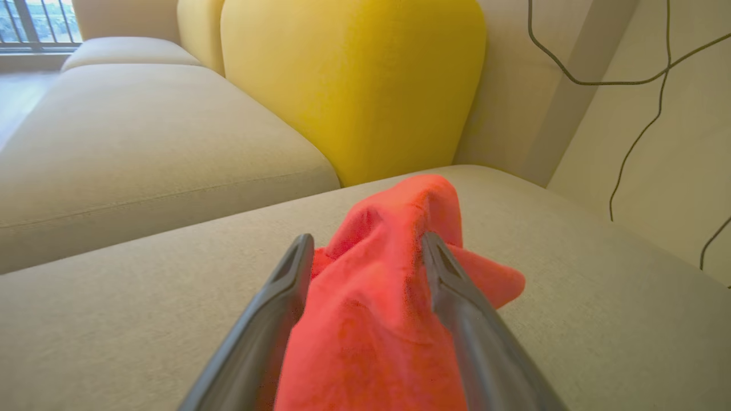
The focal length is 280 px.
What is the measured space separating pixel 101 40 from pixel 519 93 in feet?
6.98

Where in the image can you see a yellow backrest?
(354, 85)

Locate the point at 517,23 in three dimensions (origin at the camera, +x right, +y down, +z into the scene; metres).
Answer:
(0.285, -0.318, 0.505)

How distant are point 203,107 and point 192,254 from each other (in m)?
0.59

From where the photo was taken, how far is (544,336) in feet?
0.76

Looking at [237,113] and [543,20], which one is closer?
[543,20]

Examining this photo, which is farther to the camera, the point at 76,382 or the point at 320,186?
the point at 320,186

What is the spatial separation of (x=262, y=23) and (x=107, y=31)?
1595mm

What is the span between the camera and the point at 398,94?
19.70 inches

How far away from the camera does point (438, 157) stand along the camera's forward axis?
0.62 metres

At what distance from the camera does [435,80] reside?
515 mm

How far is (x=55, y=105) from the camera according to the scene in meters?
0.61

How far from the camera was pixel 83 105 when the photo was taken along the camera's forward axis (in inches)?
24.53

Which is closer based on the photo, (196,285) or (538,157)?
(196,285)

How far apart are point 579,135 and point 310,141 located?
1.985 feet

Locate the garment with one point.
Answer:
[370, 319]

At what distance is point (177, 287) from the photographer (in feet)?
0.75

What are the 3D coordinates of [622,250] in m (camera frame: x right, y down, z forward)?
(0.342, 0.073, 0.356)

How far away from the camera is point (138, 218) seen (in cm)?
40.8
